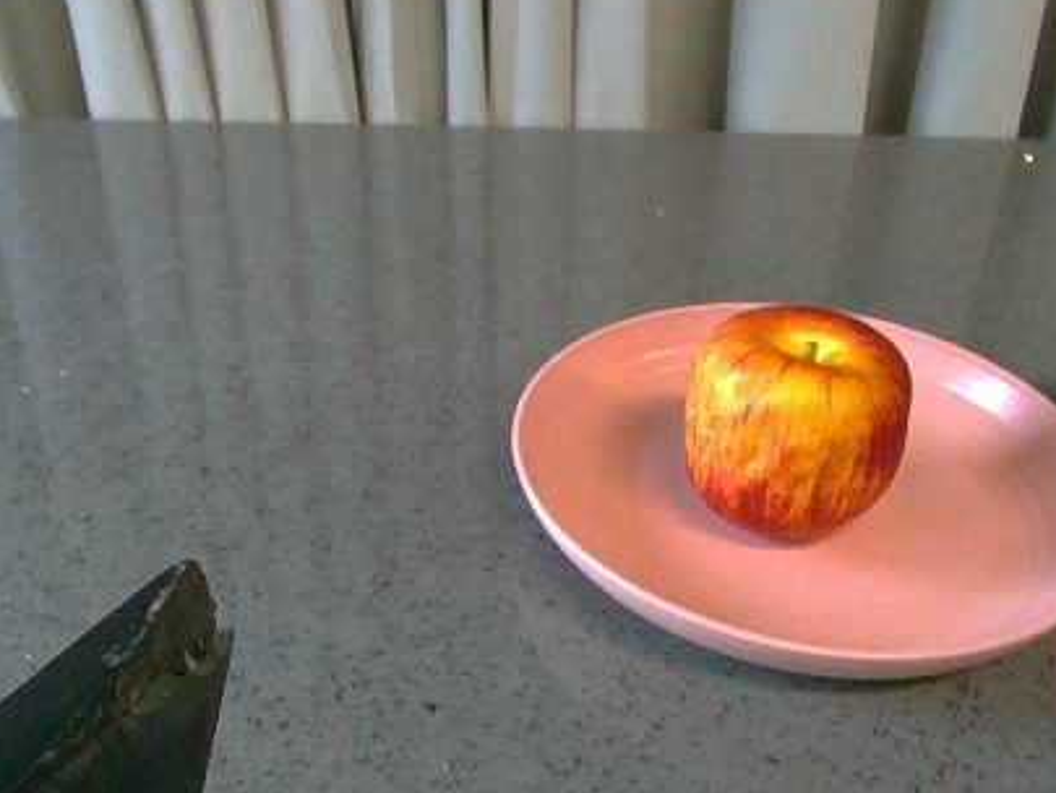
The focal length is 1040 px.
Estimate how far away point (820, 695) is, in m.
0.28
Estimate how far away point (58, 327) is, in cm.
46.9
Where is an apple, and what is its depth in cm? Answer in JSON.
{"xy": [799, 423], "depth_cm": 29.9}
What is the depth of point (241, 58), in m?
0.71
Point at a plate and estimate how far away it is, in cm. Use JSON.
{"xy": [593, 473], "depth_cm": 35.9}
